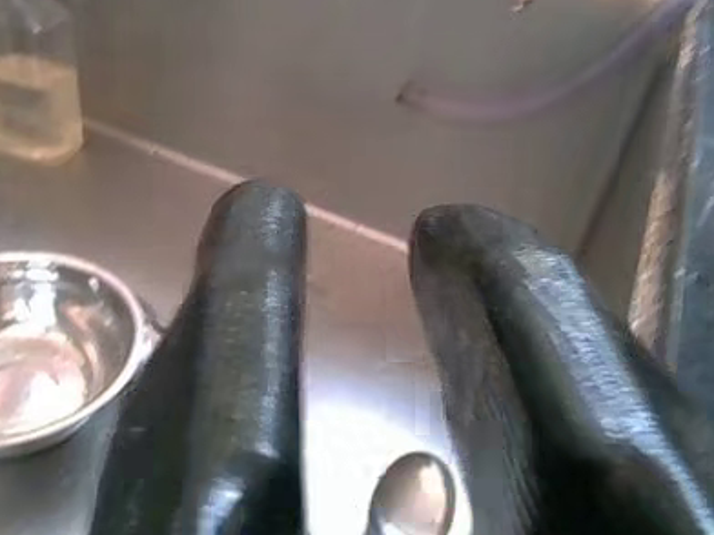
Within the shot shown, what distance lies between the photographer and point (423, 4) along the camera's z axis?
0.443m

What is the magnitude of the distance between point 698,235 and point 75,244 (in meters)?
0.426

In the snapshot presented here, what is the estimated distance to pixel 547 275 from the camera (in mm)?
75

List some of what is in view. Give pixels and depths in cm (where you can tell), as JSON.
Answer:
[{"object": "clear bottle", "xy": [28, 57]}, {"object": "small steel bowl", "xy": [0, 346], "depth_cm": 42.1}, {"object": "spoon", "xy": [403, 517], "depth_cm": 38.9}]

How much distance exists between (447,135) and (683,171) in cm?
27.0

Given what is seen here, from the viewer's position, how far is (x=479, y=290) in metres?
0.076

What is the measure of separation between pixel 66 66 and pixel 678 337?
1.658 feet

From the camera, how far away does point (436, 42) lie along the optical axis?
0.453 metres

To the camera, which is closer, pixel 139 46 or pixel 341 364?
pixel 341 364

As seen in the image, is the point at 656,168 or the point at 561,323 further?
the point at 656,168

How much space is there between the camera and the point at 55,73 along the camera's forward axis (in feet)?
1.748

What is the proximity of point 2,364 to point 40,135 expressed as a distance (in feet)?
0.746

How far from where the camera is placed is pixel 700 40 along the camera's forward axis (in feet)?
1.047

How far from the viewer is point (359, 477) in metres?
0.405

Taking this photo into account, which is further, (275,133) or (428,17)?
(275,133)

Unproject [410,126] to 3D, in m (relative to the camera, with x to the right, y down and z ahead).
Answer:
(0.035, -0.096, 0.493)

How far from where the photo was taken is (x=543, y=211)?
1.589 feet

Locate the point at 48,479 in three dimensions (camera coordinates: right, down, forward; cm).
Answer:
(-16.0, 11.0, 37.3)
